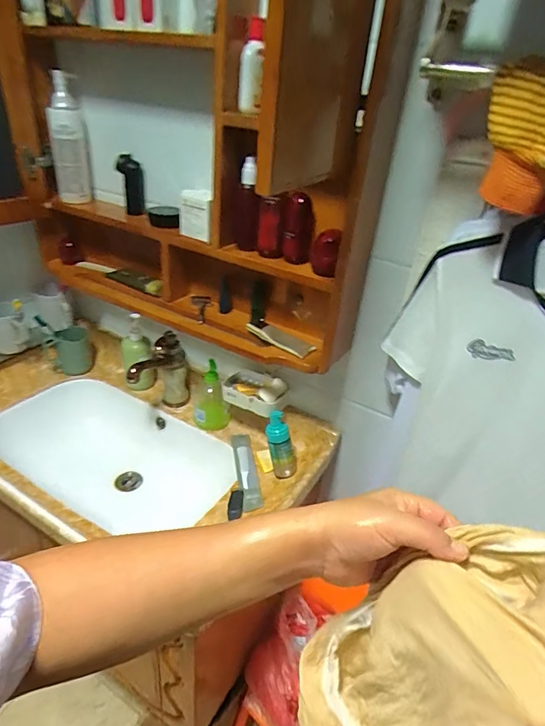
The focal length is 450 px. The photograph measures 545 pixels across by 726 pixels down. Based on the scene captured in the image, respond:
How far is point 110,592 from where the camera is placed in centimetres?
30.5

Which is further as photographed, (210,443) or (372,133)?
(210,443)

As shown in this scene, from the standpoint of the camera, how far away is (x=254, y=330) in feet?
2.886

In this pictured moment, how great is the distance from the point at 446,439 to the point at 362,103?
50.1 cm

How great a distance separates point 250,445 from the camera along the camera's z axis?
41.12 inches

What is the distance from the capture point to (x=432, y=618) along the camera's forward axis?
291 mm

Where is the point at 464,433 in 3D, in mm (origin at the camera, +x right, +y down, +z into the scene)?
(289, 107, 672)

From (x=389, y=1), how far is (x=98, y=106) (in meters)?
0.596

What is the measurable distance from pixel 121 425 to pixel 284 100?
3.044ft

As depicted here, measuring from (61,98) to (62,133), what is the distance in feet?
0.261

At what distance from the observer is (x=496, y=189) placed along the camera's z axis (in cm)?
49.6

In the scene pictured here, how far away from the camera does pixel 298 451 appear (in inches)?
39.93

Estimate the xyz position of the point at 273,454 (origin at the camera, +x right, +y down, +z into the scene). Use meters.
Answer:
(0.003, 0.210, 1.025)

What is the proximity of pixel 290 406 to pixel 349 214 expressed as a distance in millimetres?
457

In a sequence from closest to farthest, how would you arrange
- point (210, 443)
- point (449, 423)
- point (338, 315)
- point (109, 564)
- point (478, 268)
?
point (109, 564), point (478, 268), point (449, 423), point (338, 315), point (210, 443)

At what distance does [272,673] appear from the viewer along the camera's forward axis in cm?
103.2

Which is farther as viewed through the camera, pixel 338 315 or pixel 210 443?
pixel 210 443

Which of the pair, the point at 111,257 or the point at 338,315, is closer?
the point at 338,315

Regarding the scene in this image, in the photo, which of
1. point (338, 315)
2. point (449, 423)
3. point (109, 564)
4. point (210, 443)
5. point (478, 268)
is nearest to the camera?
point (109, 564)

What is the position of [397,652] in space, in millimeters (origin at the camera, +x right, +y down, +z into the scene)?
(86, 201, 309)

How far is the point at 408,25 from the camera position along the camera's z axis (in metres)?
0.581

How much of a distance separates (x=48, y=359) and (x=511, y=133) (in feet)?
3.961

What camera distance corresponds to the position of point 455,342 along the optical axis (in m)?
0.651
